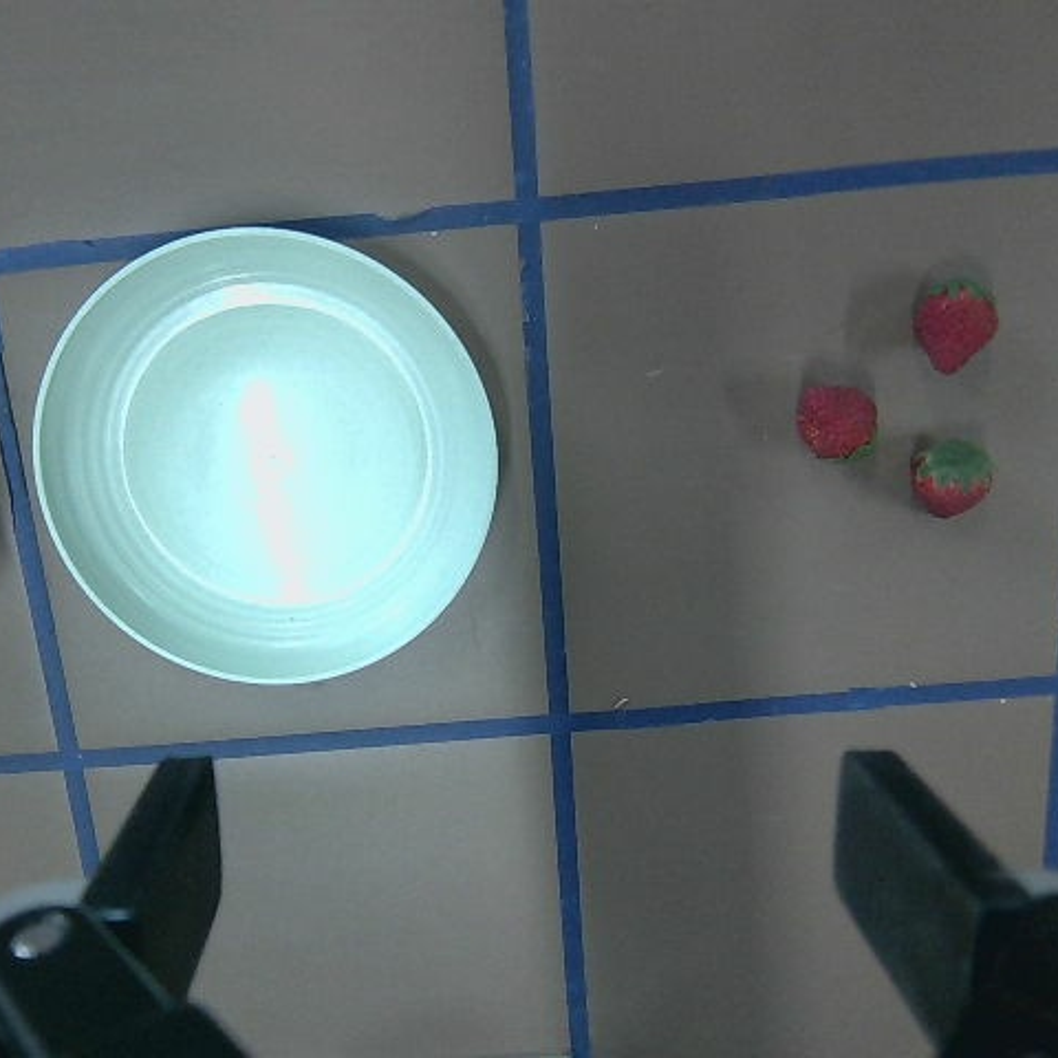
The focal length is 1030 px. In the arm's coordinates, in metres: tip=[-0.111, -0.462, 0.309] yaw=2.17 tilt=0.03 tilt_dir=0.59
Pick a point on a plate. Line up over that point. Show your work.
Plate: at (265, 441)
Going straight down, the gripper lands at: (494, 459)
Offset right in the image ~ -0.100 m
Offset up in the image ~ 0.008 m
Image right, in the arm's axes = (cos(yaw), sin(yaw)) = (cos(2.17), sin(2.17)) = (-0.564, 0.826)
Image up, in the arm's axes = (-sin(yaw), cos(yaw)) = (-0.826, -0.564)
Move = offset right * image right + offset up * image up = -0.100 * (-0.564, 0.826) + 0.008 * (-0.826, -0.564) = (0.050, -0.087) m
Goal = tip + move = (-0.111, -0.462) + (0.050, -0.087) = (-0.061, -0.549) m
Distance to move = sqrt(0.050**2 + (-0.087)**2) = 0.100 m
Lined up to begin with (within 0.02 m)? 0.100 >= 0.02, so no
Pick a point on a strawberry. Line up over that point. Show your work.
Strawberry: at (955, 314)
Going straight down, the gripper lands at: (494, 459)
Offset right in the image ~ 0.186 m
Offset up in the image ~ 0.057 m
Image right, in the arm's axes = (cos(yaw), sin(yaw)) = (cos(2.17), sin(2.17)) = (-0.564, 0.826)
Image up, in the arm's axes = (-sin(yaw), cos(yaw)) = (-0.826, -0.564)
Move = offset right * image right + offset up * image up = 0.186 * (-0.564, 0.826) + 0.057 * (-0.826, -0.564) = (-0.152, 0.121) m
Goal = tip + move = (-0.111, -0.462) + (-0.152, 0.121) = (-0.263, -0.341) m
Distance to move = sqrt((-0.152)**2 + 0.121**2) = 0.194 m
Lined up to begin with (within 0.02 m)? 0.194 >= 0.02, so no
